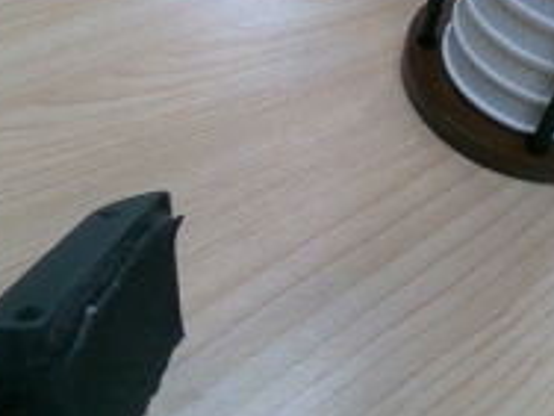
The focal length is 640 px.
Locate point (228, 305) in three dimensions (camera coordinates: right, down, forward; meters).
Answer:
(-0.014, 0.029, 0.194)

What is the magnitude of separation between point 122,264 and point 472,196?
0.168 m

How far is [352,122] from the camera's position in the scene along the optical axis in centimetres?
23.9

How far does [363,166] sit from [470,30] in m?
0.062

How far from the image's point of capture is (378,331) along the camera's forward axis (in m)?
0.192

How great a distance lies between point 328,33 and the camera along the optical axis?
26.7 cm

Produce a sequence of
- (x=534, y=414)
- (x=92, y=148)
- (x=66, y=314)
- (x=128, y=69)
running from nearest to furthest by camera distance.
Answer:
1. (x=66, y=314)
2. (x=534, y=414)
3. (x=92, y=148)
4. (x=128, y=69)

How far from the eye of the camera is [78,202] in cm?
21.2

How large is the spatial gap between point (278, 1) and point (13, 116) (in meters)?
0.118

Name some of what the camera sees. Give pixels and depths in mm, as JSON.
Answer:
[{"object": "holder", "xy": [517, 148], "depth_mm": 222}]

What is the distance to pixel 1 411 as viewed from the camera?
0.223 feet

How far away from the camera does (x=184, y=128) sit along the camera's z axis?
0.232 meters

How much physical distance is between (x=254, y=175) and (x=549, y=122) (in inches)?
4.03

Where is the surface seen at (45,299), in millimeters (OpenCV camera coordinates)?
(-24, 9, 70)

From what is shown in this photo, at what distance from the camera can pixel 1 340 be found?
2.59 inches

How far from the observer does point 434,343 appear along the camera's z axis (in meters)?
0.190

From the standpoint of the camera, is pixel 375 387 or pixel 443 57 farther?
pixel 443 57

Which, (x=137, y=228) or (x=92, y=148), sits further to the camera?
(x=92, y=148)
